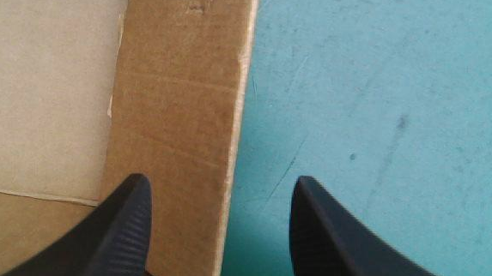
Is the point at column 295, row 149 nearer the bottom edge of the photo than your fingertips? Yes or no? No.
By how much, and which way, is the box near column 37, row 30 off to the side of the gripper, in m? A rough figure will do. 0.11 to the left
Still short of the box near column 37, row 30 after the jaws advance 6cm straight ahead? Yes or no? Yes.
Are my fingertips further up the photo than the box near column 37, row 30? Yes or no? No.
